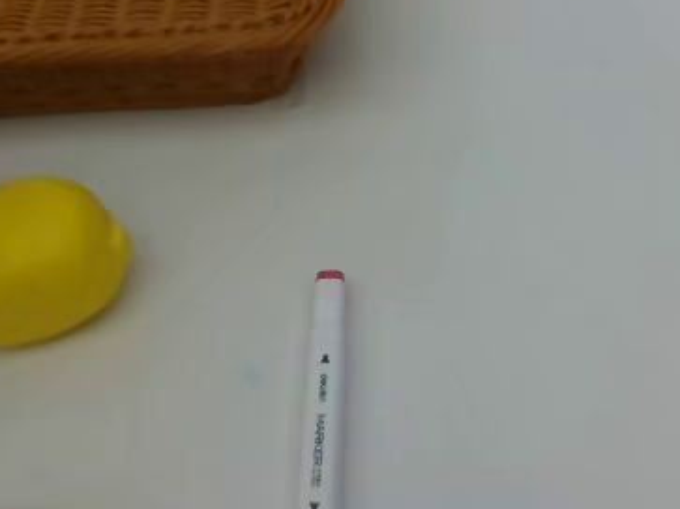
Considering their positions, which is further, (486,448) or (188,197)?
(188,197)

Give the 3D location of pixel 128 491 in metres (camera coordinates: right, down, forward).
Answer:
(-0.079, 0.088, 0.426)

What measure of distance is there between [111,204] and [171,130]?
0.054m

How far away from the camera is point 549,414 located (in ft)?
1.414

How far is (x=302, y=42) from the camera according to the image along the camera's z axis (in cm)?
50.8

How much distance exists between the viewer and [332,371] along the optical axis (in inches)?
17.14

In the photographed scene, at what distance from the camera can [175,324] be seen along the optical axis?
473 mm

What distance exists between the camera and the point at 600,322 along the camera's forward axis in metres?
0.455

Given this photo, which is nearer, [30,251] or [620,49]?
[30,251]

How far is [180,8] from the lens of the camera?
0.610 meters

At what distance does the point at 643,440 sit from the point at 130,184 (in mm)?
254

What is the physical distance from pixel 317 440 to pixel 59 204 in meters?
0.137

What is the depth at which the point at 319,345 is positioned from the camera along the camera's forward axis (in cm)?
44.4

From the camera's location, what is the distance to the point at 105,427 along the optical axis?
44.4 centimetres

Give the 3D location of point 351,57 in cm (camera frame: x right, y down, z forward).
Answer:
(0.6, -10.1, 57.1)

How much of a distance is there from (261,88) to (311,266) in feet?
0.350

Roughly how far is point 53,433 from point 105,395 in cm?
2.5

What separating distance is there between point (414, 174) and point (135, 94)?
0.473 feet

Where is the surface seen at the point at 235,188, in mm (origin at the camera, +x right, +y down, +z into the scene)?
(-49, -31, 520)

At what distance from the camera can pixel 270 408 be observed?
1.452 feet
